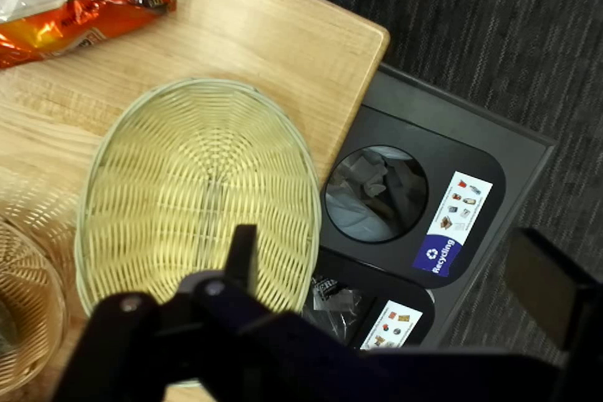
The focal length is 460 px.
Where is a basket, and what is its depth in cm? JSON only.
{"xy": [203, 169], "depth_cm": 35.2}
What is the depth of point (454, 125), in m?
1.327
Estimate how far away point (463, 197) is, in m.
0.861
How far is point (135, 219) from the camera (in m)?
0.352
